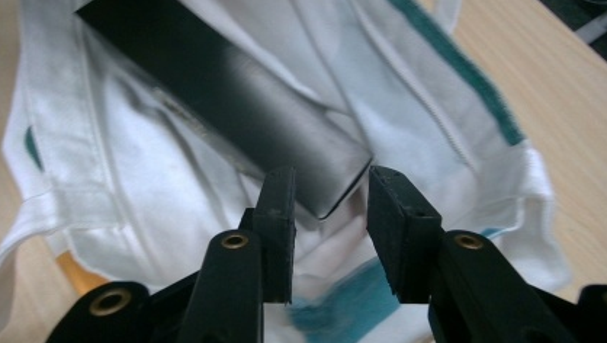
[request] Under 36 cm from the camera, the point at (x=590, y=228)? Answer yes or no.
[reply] Yes.
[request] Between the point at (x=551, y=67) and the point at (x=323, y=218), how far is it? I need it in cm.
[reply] 28.8 cm.
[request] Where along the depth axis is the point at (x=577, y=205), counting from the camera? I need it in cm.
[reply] 25.0 cm.
